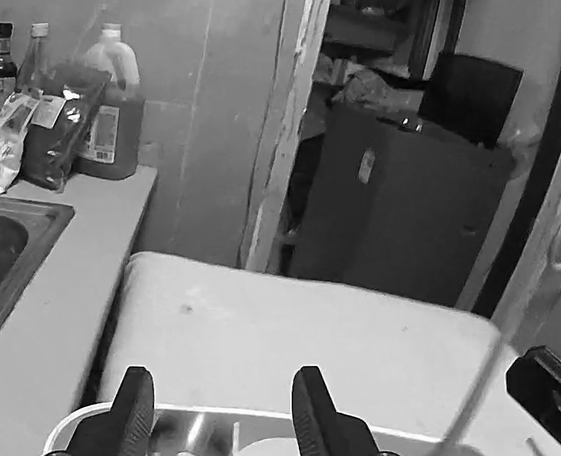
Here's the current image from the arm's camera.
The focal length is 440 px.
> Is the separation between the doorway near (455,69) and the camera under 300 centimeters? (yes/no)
Yes
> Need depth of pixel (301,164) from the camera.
~186.5 centimeters
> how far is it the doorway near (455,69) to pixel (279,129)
~109.2 centimeters
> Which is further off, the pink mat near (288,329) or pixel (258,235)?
Pixel (258,235)
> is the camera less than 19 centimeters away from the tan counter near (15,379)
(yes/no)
No
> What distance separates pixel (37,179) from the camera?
~59.2 centimeters
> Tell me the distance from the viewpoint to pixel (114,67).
~62.5 centimeters
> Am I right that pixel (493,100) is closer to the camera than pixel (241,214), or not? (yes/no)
No
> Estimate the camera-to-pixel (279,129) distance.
~79.3 centimeters
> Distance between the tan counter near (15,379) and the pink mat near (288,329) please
~25.6 centimeters
